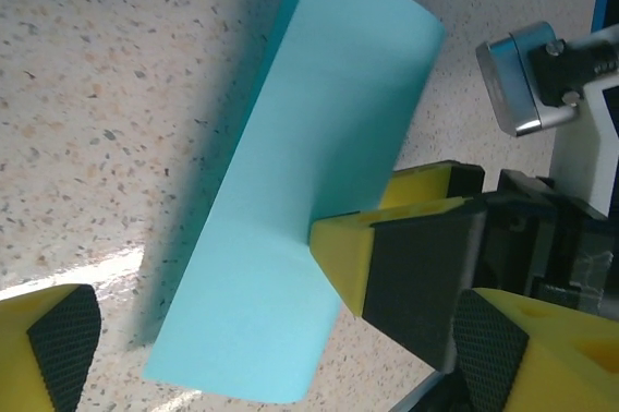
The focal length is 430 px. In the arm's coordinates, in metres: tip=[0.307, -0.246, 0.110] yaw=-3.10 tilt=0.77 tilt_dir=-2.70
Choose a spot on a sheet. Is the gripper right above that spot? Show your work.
Sheet: pixel (325, 140)
Where the gripper would land: (110, 199)
Offset right in the image: about 0.078 m
Offset up in the image: about 0.020 m
Image right, in the arm's axes = (cos(yaw), sin(yaw)) = (cos(-3.10), sin(-3.10)) = (-0.999, -0.042)
Image up, in the arm's axes = (-sin(yaw), cos(yaw)) = (0.042, -0.999)
Move = offset right * image right + offset up * image up = 0.078 * (-0.999, -0.042) + 0.020 * (0.042, -0.999) = (-0.077, -0.023) m
New position = tip + move = (0.307, -0.246) + (-0.077, -0.023) = (0.230, -0.269) m
Length of the move = sqrt((-0.077)^2 + (-0.023)^2) = 0.080 m
Lined up (within 0.02 m)? 0.080 >= 0.02, so no
